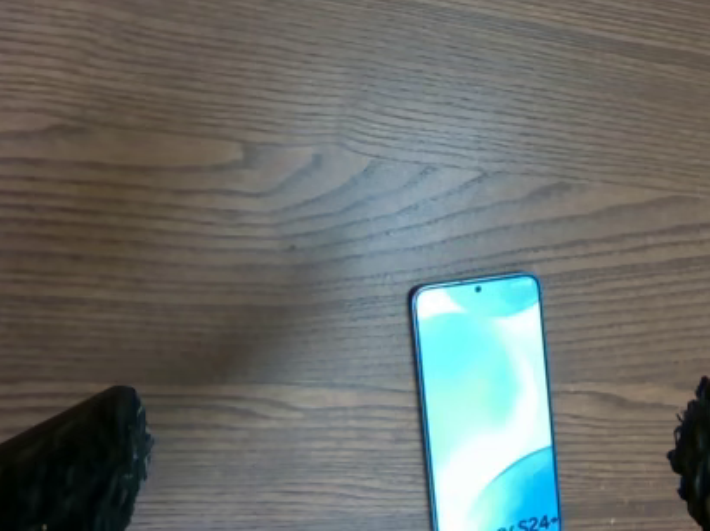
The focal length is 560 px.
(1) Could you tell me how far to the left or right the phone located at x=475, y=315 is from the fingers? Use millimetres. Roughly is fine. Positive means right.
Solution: 29
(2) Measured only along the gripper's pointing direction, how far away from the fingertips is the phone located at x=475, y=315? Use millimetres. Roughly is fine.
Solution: 184
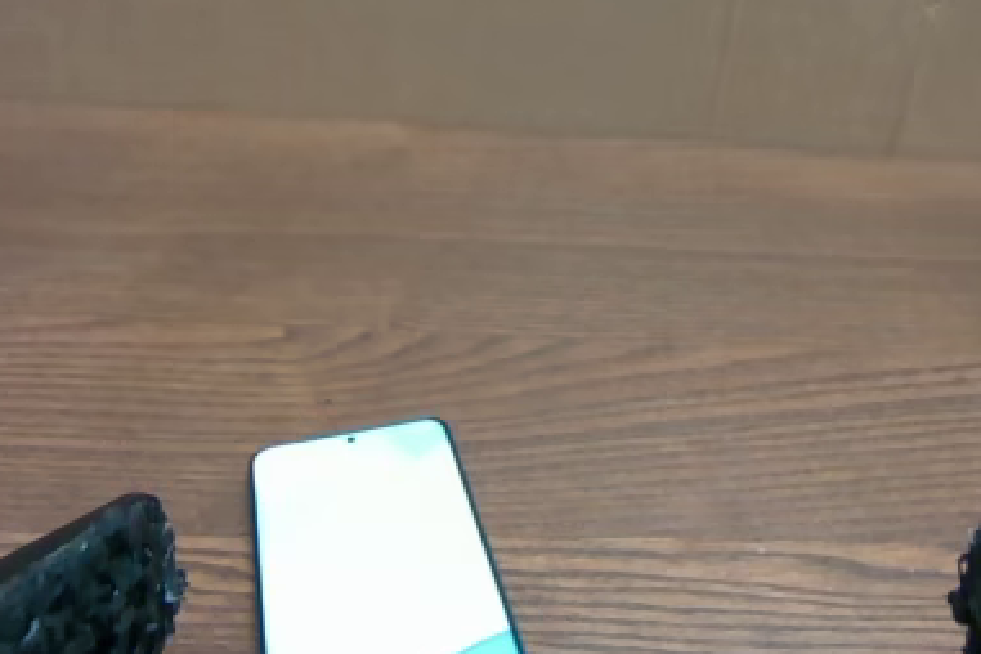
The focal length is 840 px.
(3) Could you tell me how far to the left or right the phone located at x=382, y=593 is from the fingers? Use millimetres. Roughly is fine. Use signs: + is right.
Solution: -64
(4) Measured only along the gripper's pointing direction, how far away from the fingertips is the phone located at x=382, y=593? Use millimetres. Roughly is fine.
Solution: 119
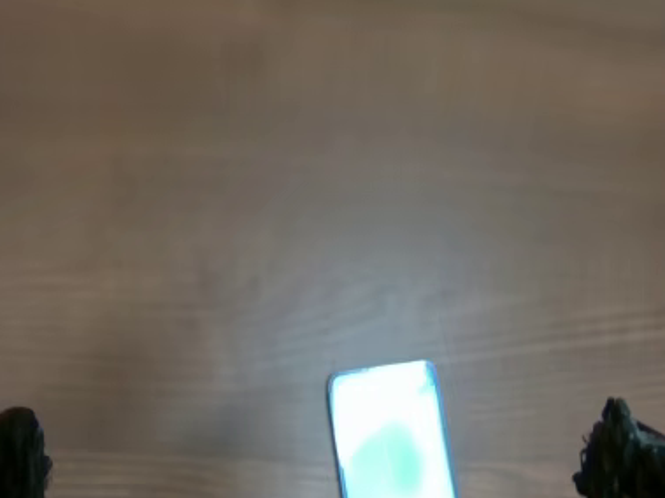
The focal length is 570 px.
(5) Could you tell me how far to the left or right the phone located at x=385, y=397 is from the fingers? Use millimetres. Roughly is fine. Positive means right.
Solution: 41
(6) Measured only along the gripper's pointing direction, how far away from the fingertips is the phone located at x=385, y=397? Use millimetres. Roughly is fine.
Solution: 233
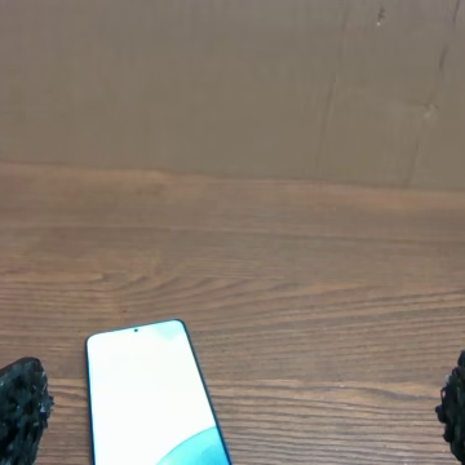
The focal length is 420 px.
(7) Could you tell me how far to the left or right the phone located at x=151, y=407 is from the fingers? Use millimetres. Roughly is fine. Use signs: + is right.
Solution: -64
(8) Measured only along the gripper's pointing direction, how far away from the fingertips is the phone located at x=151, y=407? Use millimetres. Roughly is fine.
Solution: 119
